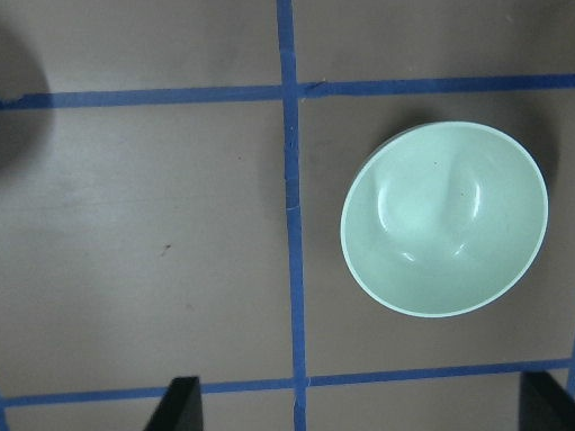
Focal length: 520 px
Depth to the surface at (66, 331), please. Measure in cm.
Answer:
41.7 centimetres
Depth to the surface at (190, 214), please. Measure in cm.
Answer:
38.3 centimetres
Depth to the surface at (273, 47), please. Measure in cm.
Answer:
34.0 centimetres
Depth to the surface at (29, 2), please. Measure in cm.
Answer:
32.8 centimetres
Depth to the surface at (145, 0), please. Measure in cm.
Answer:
32.8 centimetres
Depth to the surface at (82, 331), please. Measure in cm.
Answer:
41.8 centimetres
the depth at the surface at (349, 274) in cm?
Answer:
40.5 centimetres
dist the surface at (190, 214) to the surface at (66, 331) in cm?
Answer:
13.9 centimetres
